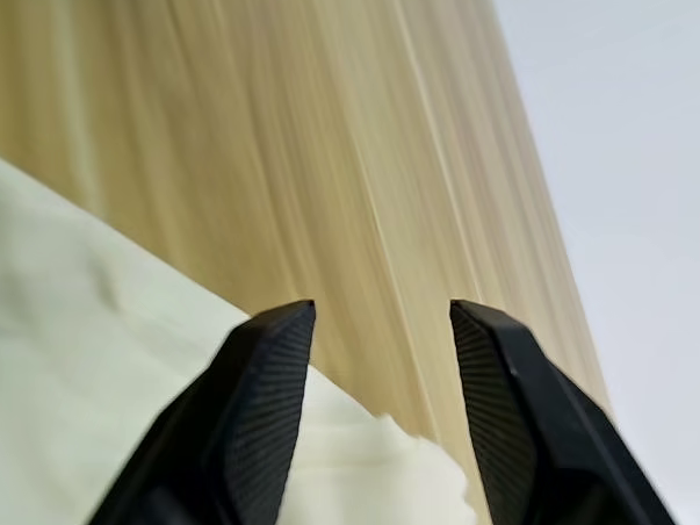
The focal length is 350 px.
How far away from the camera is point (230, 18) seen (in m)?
0.186

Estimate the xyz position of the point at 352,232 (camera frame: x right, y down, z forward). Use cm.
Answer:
(0.2, -1.8, 21.7)

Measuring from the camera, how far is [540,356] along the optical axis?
0.212 feet

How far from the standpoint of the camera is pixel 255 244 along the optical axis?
157 mm

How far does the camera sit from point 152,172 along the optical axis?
12.9cm

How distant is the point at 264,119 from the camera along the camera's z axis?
0.185 metres

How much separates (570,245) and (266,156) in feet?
1.776

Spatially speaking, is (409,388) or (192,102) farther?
(409,388)

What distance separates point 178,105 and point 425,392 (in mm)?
208

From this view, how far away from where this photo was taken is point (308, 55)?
233mm

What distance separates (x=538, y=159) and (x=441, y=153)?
0.913 ft

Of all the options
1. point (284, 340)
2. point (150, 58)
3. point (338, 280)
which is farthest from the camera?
point (338, 280)

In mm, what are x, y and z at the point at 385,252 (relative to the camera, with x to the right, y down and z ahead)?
(25, -6, 239)

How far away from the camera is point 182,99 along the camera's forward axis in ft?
0.485

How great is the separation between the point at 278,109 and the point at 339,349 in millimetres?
132

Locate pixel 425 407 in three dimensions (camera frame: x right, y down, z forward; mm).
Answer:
(49, 94, 225)

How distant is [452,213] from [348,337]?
0.626 ft

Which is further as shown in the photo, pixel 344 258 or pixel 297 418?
pixel 344 258

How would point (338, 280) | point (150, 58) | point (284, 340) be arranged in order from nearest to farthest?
point (284, 340) → point (150, 58) → point (338, 280)

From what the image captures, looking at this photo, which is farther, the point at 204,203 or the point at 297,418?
the point at 204,203

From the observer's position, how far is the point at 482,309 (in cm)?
8.5

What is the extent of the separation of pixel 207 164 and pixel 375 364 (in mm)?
133

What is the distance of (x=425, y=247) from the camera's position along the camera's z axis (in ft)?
0.924
